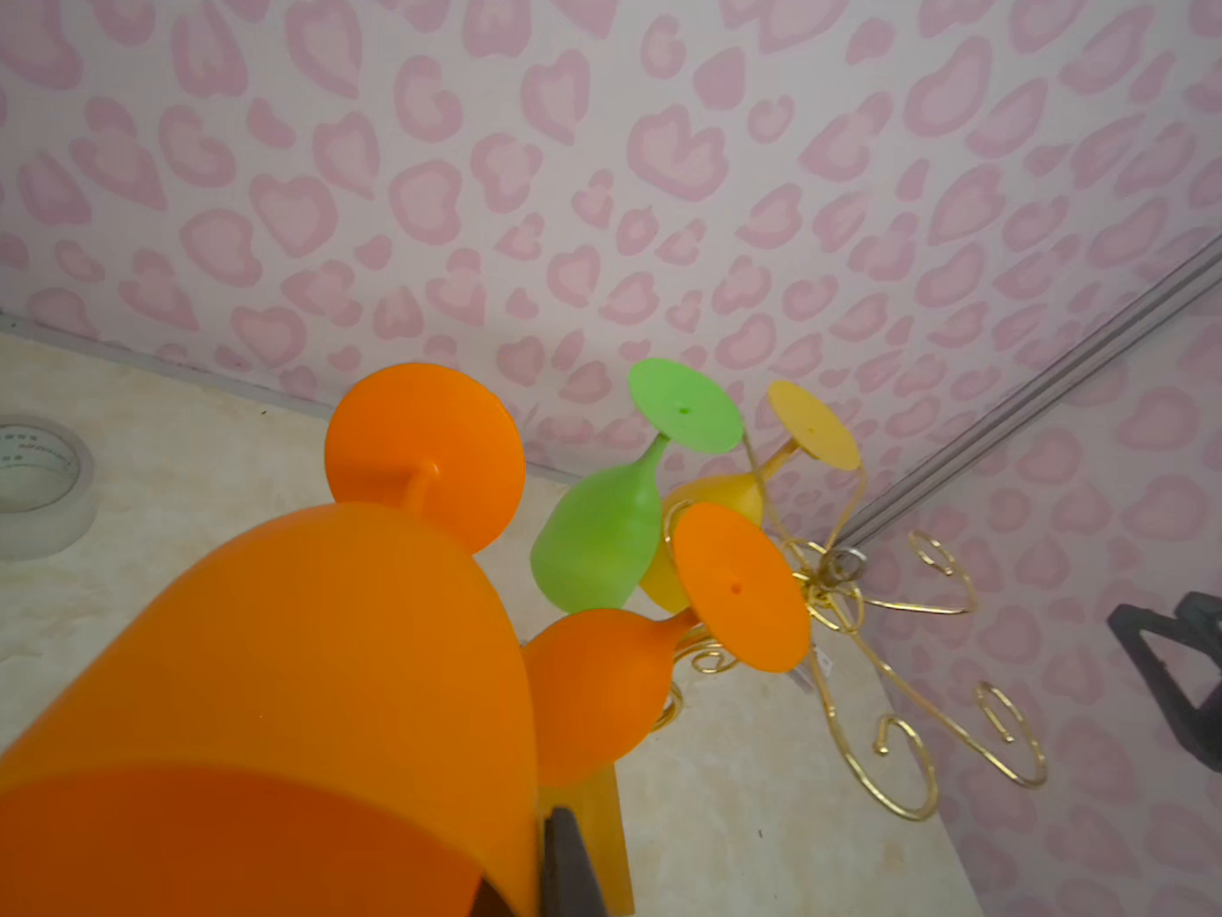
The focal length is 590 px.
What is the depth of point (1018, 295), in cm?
67.9
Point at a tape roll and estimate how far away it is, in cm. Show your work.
Location: (6, 470)
Opposite edges: (6, 414), (10, 559)
Size in pixels = sqrt((10 - 6)**2 + (559 - 414)**2) = 145 px
Real size ~ 10.6 cm
Distance = focal length * real size / size in pixels = 590 * 10.6 / 145 = 43.1 cm
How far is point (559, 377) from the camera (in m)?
0.705
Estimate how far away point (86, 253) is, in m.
0.544
